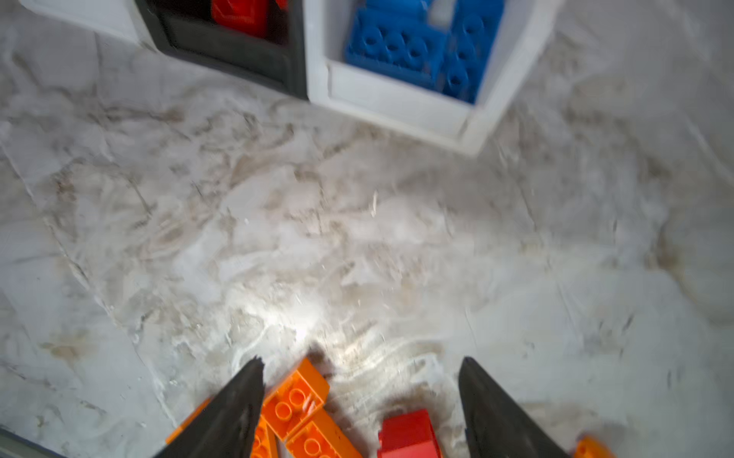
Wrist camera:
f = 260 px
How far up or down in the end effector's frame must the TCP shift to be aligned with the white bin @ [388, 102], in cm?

8.0cm up

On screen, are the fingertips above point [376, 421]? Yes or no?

Yes

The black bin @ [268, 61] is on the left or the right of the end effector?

Left

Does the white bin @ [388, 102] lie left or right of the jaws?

Right

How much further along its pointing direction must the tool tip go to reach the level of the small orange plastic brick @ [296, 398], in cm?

Around 6.3cm

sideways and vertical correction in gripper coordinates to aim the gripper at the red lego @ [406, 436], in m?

0.035m right, 0.129m down

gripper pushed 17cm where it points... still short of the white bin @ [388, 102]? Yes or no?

No

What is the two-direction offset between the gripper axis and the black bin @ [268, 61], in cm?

5.9cm left, 10.3cm up

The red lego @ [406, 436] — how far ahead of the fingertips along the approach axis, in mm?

Around 43mm

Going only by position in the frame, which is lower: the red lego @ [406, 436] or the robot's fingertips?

The red lego @ [406, 436]

